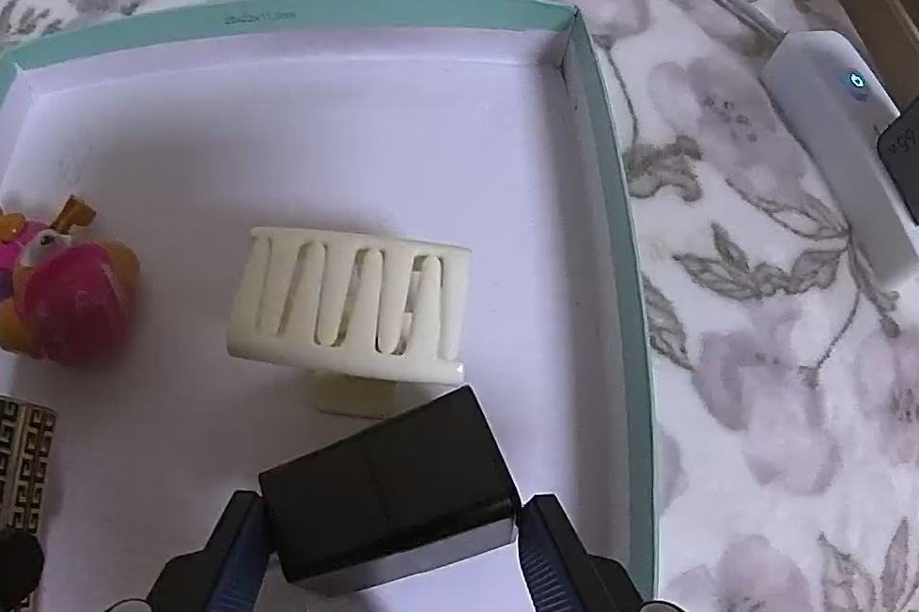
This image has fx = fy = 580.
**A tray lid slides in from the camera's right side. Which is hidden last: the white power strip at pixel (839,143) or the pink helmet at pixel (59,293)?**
The pink helmet

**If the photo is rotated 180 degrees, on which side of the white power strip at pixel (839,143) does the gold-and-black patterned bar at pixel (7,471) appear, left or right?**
Right

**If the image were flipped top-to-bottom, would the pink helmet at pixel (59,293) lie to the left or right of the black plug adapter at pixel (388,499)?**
Left

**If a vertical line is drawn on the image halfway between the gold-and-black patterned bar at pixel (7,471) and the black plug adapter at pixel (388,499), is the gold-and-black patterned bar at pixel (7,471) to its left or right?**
Left

